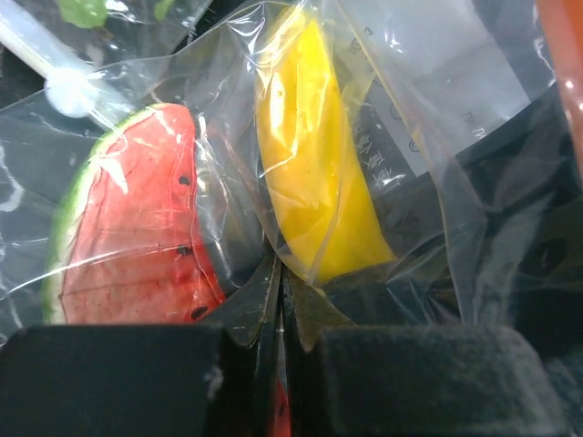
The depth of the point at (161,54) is 142 millimeters.
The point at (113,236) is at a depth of 116 millimeters.
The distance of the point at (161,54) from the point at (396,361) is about 148 millimeters.
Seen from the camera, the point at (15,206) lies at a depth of 125 millimeters.
